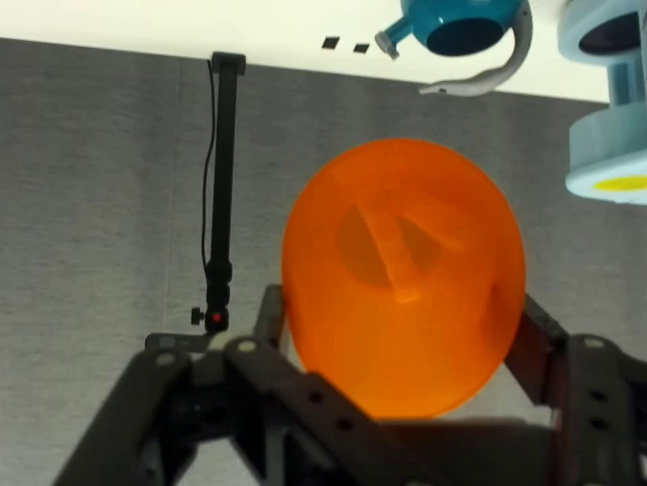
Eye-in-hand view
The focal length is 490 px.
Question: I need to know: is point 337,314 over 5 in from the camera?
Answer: Yes.

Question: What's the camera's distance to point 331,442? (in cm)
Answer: Approximately 8.2 cm.

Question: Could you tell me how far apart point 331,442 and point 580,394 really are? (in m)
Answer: Approximately 0.050 m.

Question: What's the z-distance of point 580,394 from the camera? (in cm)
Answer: Approximately 9.7 cm.

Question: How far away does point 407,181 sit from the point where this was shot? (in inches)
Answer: Approximately 6.3 in.

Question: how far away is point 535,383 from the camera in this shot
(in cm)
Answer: Approximately 13.8 cm.

